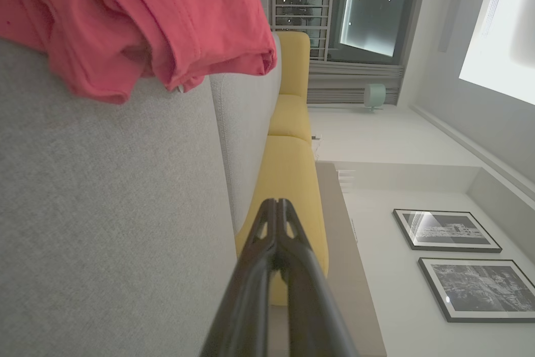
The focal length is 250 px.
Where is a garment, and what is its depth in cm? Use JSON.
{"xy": [152, 36], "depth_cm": 11.7}
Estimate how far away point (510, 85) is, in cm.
213.5
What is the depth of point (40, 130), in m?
0.122
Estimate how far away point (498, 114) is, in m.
2.287
